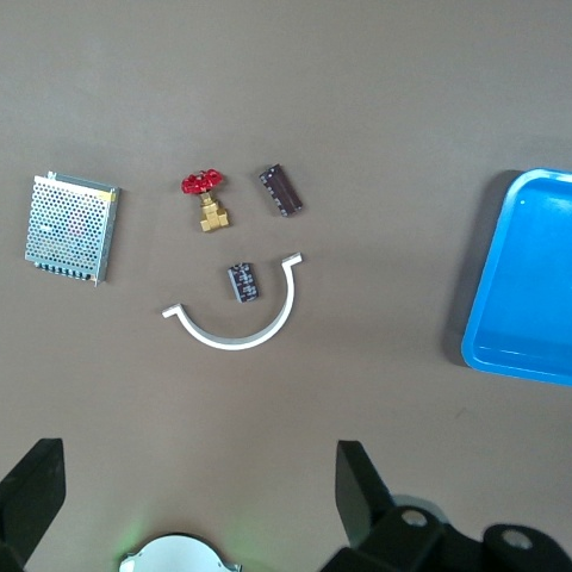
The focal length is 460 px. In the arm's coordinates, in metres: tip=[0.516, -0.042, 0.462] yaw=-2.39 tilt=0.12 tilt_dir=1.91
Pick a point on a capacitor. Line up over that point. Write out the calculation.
Capacitor: pixel (246, 283)
Spot straight below the gripper: (237, 271)
Offset right in the image ~ 0.012 m
Offset up in the image ~ -0.015 m
Image right, in the arm's axes = (cos(yaw), sin(yaw)) = (cos(-2.39), sin(-2.39)) = (-0.731, -0.683)
Image up, in the arm's axes = (-sin(yaw), cos(yaw)) = (0.683, -0.731)
Move = offset right * image right + offset up * image up = 0.012 * (-0.731, -0.683) + (-0.015) * (0.683, -0.731) = (-0.019, 0.003) m
Target = tip + move = (0.516, -0.042) + (-0.019, 0.003) = (0.497, -0.039) m
Distance to move = sqrt((-0.019)**2 + 0.003**2) = 0.019 m
Lined up already (within 0.02 m)? 0.019 < 0.02, so yes
